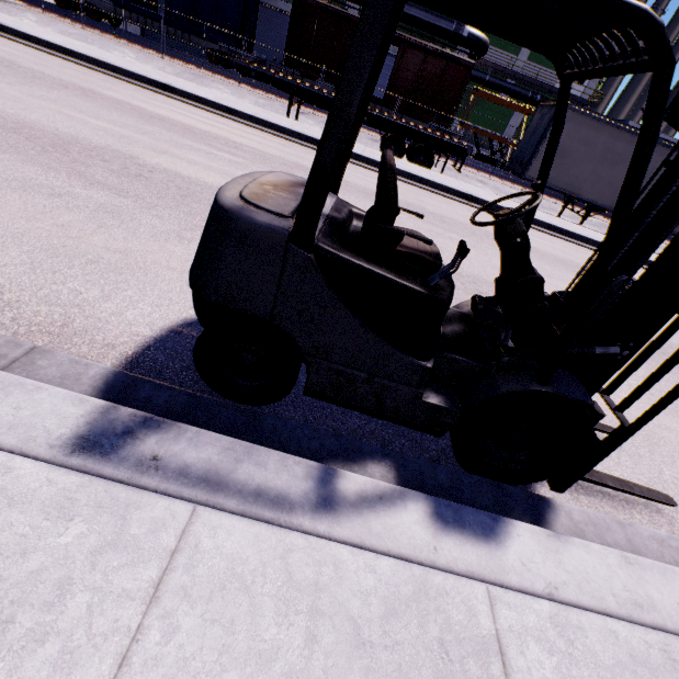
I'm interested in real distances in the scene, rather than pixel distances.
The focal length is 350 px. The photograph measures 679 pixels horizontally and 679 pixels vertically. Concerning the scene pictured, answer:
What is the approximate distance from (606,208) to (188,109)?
53.6 ft

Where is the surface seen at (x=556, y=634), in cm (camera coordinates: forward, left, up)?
(142, -87, -118)

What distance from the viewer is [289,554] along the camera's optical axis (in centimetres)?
135

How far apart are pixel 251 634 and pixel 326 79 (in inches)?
1054

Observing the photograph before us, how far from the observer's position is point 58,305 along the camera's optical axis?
239 centimetres

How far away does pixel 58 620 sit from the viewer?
3.38 feet

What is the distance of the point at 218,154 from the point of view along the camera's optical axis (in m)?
6.89

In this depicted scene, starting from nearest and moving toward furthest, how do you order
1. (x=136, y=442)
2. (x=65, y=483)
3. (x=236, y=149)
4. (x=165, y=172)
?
(x=65, y=483)
(x=136, y=442)
(x=165, y=172)
(x=236, y=149)

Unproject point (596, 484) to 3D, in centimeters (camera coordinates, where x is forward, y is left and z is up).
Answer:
(249, -181, -102)

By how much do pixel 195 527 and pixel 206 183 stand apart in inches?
205

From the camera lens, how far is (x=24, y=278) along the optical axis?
2498 mm

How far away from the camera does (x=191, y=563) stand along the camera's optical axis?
124cm

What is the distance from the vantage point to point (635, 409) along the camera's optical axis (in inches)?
146

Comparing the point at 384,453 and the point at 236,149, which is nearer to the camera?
the point at 384,453

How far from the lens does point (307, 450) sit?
1.99m

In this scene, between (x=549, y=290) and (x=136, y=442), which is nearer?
(x=136, y=442)

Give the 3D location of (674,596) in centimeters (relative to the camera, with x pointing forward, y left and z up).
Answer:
(170, -161, -123)

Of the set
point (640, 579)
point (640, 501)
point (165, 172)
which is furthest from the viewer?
point (165, 172)

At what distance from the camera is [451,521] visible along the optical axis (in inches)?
65.1

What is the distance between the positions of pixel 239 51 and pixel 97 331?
2646 centimetres

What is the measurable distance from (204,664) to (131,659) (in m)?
0.21

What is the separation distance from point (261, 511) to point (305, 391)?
2.51 feet
